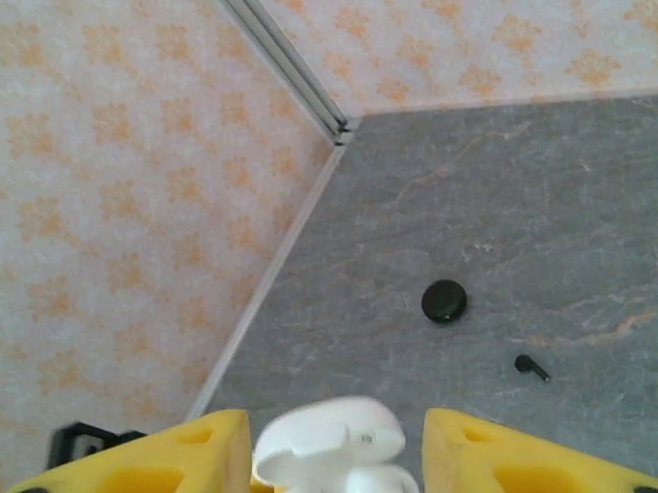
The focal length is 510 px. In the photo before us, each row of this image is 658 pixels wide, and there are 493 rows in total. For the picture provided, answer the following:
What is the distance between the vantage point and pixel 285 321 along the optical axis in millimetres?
683

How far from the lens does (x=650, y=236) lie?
0.473 metres

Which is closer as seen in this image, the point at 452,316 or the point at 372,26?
the point at 452,316

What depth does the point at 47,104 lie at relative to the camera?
22.84 inches

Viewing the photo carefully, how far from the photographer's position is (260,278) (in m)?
0.838

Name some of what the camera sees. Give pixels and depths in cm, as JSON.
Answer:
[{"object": "black earbud", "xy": [533, 367], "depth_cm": 46.2}]

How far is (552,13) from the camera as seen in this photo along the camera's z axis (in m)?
0.542

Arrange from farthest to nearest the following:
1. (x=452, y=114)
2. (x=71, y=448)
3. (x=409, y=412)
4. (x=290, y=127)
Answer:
(x=290, y=127), (x=452, y=114), (x=409, y=412), (x=71, y=448)

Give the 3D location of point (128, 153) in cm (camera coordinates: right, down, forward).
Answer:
(-25.7, -12.0, 65.5)

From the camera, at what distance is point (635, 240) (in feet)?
1.574

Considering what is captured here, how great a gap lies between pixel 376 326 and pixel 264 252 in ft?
0.993

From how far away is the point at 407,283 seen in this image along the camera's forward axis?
602 millimetres

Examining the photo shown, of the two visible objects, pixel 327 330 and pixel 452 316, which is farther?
pixel 327 330

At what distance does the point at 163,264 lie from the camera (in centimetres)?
71.1

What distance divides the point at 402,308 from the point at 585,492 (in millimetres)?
528

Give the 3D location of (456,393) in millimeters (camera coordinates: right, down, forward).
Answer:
(125, 143, 498)

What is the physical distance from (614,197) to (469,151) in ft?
0.651

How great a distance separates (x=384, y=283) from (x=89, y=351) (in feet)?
1.257
